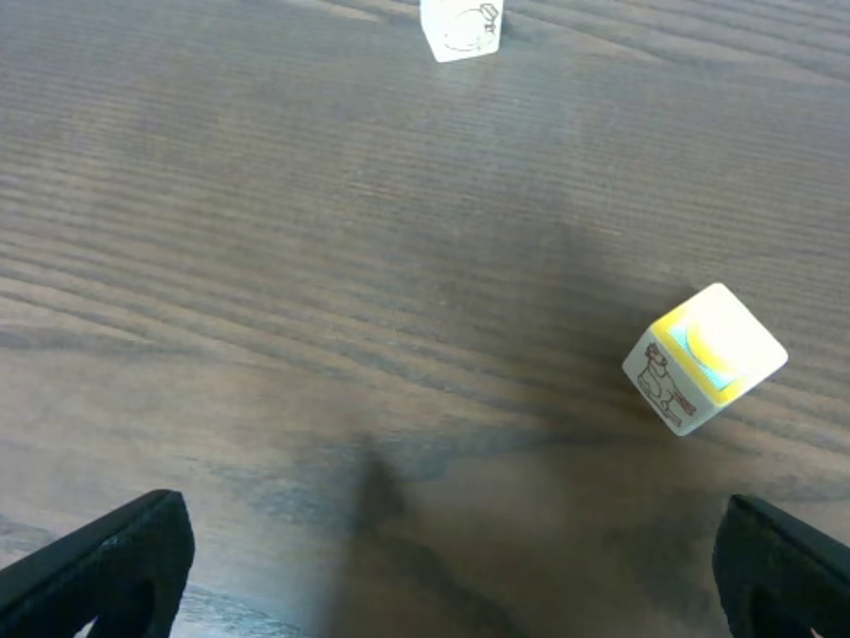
which way to nudge the arm for the white block at <705, 353>, left or right
Right.
Approach-axis distance from fingertips to the white block at <705, 353>, please. A rough figure will do.
About 7 centimeters.
